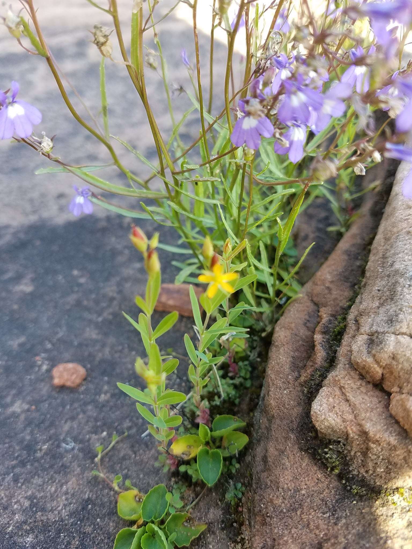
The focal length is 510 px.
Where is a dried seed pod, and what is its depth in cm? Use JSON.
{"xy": [103, 40], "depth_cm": 13.5}
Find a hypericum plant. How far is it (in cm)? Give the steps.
Location: (197, 356)
Edges: (205, 240), (208, 483)
Size in pixels = sqrt((208 - 205)^2 + (483 - 240)^2) = 243 px
True size: about 6.8 cm
Depth = focal length * true size / size in pixels = 510 * 6.8 / 243 = 14.3 cm
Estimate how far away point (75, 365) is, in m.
0.198
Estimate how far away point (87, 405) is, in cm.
19.0
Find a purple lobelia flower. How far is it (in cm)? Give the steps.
Location: (252, 125)
Edges: (247, 147), (256, 98)
Size in pixels = sqrt((256 - 247)^2 + (147 - 98)^2) = 50 px
True size: about 1.3 cm
Depth = focal length * true size / size in pixels = 510 * 1.3 / 50 = 13.3 cm
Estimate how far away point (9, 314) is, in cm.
21.6
